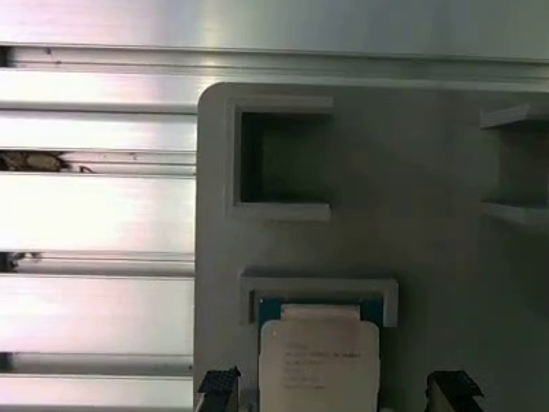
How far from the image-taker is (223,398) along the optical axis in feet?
0.427

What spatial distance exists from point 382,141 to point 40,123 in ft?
0.434

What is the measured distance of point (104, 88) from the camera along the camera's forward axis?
21.0 cm

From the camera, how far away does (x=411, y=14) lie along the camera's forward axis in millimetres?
205

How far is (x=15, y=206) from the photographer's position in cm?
21.5

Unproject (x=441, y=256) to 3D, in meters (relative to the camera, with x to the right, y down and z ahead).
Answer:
(0.064, 0.019, 0.207)

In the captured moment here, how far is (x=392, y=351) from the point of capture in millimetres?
211

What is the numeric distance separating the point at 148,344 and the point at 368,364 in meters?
0.087

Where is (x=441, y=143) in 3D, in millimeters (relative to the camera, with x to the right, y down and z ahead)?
(64, -24, 202)

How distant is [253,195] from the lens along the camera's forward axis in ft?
0.622

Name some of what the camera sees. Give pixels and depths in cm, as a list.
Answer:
- cpu (318,386): 19.6 cm

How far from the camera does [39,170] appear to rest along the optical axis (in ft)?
0.720

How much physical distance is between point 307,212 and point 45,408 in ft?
0.458

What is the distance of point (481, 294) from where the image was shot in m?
0.208
